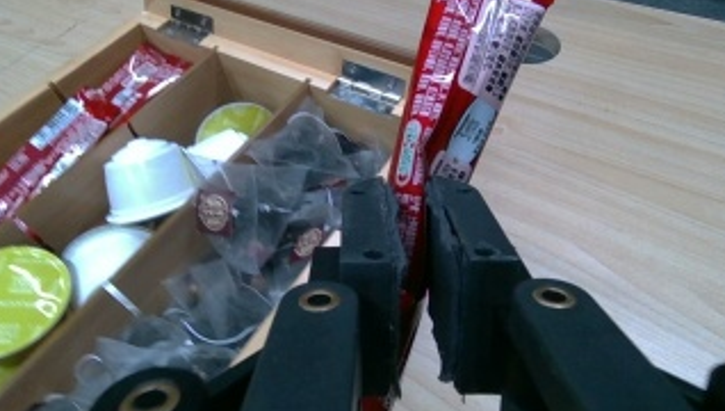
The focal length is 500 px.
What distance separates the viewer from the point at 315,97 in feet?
0.866

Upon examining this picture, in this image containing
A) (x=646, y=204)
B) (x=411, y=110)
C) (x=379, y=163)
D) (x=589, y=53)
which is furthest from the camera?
(x=589, y=53)

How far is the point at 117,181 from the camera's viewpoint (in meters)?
0.243

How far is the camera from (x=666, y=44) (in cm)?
36.3

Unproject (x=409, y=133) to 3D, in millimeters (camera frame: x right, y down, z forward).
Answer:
(9, -14, 96)

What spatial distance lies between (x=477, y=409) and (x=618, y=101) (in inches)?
9.01

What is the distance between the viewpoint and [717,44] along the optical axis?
357mm

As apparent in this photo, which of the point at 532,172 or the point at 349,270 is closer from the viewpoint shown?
the point at 349,270

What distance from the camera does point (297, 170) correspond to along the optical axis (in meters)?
0.231

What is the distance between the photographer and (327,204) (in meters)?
0.234

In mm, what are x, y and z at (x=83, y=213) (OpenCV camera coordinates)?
(-144, 4, 255)

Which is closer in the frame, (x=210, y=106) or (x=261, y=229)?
(x=261, y=229)

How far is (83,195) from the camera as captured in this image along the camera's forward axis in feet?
0.827

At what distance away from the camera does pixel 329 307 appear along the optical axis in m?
0.068

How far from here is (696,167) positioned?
0.294 m

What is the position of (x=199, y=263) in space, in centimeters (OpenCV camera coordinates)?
(-7.4, 2.6, 22.7)

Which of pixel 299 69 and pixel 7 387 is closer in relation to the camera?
pixel 7 387

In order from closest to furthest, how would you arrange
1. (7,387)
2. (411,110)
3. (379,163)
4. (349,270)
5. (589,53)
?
(349,270) < (411,110) < (7,387) < (379,163) < (589,53)

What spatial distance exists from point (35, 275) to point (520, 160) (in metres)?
0.267

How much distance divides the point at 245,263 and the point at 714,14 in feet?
5.458

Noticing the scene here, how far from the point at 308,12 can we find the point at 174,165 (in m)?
0.244

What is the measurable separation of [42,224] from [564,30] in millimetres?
376
